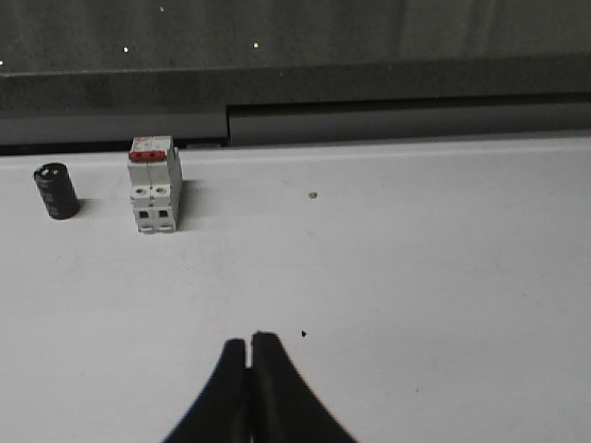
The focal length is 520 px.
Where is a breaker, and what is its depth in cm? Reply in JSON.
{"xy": [155, 171], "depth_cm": 45.3}
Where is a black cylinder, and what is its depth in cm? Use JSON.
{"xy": [51, 177], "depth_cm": 47.3}
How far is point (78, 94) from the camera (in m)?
0.517
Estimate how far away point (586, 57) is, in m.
0.491
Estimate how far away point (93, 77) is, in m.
0.505
